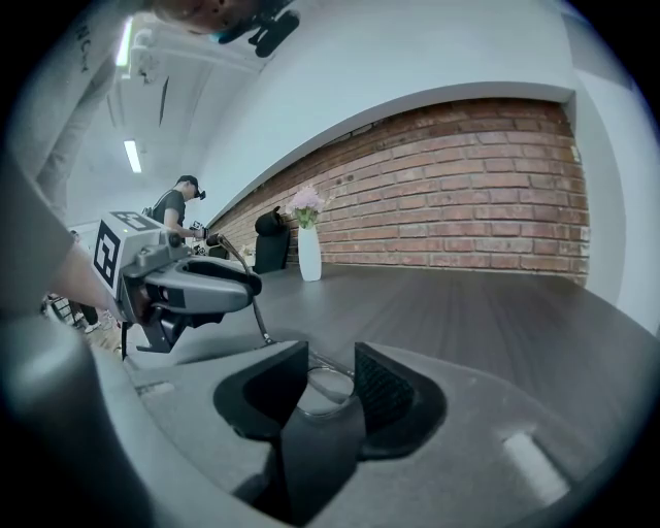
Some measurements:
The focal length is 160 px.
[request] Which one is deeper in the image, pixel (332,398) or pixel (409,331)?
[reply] Pixel (409,331).
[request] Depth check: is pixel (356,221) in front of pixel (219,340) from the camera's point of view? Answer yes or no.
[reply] No.
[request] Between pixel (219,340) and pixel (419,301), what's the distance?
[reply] Roughly 37.5 cm.
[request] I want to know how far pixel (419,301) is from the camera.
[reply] Roughly 29.1 cm.
